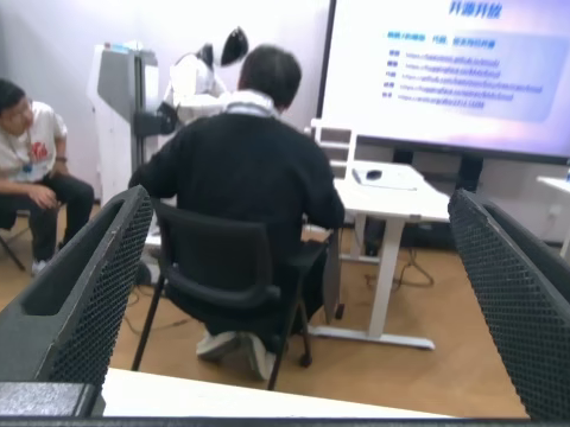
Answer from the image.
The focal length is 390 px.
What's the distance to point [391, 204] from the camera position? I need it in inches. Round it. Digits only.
67
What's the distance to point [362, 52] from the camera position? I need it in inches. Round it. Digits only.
108
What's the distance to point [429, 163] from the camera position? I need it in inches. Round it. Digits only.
123
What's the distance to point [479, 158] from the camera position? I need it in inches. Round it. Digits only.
117
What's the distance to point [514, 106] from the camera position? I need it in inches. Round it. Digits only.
109
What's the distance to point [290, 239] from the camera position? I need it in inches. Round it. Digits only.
49
